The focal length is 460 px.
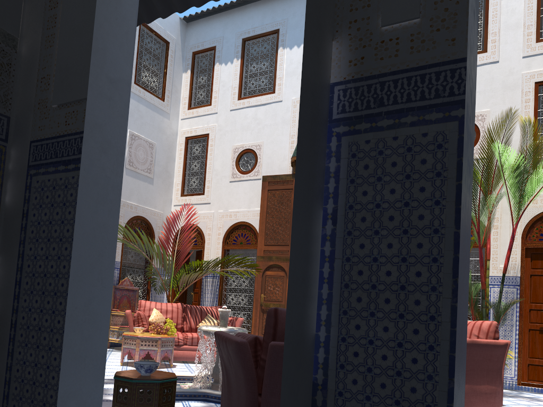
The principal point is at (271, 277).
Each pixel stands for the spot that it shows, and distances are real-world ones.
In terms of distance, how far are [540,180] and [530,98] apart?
140cm

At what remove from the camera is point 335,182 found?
104 cm

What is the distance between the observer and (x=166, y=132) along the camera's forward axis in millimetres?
7285

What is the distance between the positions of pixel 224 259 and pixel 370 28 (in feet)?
16.2

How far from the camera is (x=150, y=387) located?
2.07 m

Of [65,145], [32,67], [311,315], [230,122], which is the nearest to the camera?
[311,315]

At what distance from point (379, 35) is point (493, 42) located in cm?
530

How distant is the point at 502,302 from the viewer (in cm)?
466

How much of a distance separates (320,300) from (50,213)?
100 centimetres

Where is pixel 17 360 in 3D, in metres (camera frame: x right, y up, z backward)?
(-0.84, -0.28, -1.54)

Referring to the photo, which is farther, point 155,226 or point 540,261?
point 155,226

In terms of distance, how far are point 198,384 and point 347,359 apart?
10.0ft

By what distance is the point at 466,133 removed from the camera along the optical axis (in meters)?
0.80

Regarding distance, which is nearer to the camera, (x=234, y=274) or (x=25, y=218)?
(x=25, y=218)

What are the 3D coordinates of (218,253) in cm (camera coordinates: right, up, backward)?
(-78, 35, -689)

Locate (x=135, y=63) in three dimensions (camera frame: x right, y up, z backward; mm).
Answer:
(-1955, 3063, -6677)

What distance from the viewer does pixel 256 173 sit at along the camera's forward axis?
6691 millimetres

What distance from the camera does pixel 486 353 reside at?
3590 mm

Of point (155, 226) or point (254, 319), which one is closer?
point (254, 319)

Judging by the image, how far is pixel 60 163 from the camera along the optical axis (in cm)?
153

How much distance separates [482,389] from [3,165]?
3.48m

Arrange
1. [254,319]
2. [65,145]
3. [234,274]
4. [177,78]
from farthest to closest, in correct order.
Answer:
1. [234,274]
2. [177,78]
3. [254,319]
4. [65,145]

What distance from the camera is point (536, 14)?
201 inches
